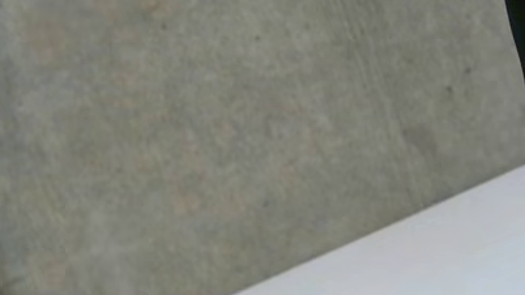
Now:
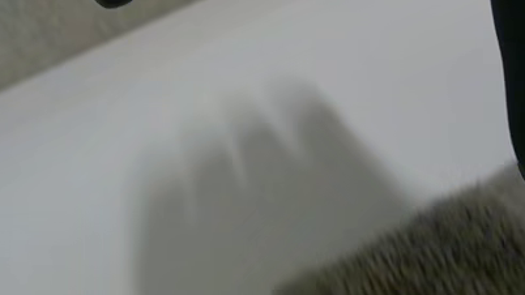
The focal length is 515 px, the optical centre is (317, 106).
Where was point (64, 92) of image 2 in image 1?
out of view
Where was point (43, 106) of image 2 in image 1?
out of view
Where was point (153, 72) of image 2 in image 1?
out of view
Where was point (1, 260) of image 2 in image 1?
out of view
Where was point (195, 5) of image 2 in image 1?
[272, 282]
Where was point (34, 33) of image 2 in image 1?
out of view
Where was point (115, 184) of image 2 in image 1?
out of view
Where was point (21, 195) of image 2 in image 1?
out of view
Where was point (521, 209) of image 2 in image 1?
out of view
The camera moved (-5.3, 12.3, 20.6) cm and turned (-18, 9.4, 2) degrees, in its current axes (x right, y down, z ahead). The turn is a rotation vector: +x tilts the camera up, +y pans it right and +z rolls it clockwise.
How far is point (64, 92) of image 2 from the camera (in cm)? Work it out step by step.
Match in image 1: out of view, so can't triangulate
Estimated depth ~ 40.6 cm
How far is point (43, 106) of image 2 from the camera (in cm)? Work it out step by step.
Match in image 1: out of view, so can't triangulate
Estimated depth ~ 38.9 cm
